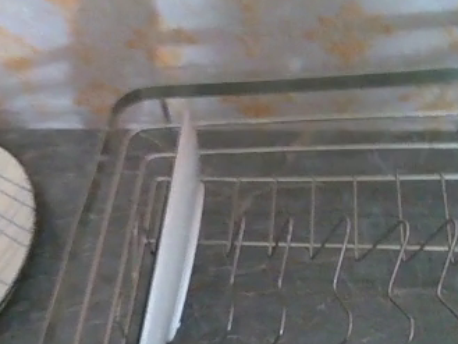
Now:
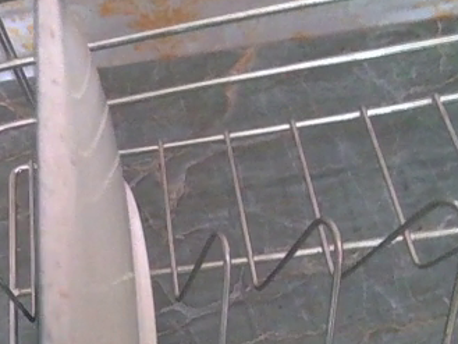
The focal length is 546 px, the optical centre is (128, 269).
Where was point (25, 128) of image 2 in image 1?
[166, 158]
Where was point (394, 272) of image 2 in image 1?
[354, 269]
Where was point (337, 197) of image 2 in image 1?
[335, 224]
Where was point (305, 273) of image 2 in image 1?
[305, 261]
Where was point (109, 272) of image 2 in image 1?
[186, 196]
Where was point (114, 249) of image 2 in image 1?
[189, 192]
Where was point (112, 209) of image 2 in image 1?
[190, 183]
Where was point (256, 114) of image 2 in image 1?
[301, 171]
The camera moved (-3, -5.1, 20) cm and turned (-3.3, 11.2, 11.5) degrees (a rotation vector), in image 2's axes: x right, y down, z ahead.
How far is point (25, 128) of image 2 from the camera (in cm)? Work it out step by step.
Match in image 1: (166, 158)
Lens distortion: small
Without the rotation = (166, 158) rotated by (3.3, -11.2, -11.5) degrees = (33, 129)
Parallax in x = 33 - 25 = 8 px, too small to triangulate
Depth by eye ≈ 29.6 cm
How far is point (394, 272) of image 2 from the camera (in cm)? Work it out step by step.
Match in image 1: (354, 269)
Lens distortion: small
Without the rotation = (354, 269) rotated by (3.3, -11.2, -11.5) degrees = (231, 206)
Parallax in x = 231 - 394 = -163 px
Pixels from centre = 231 - 128 = 103 px
Depth = (focal length × move right - pixels from centre × move ahead) / parallax = (546 × (-3) - 103 × 20) / (-163) = (-1638 - 2060) / (-163) = -3698 / (-163) = 22.7 cm
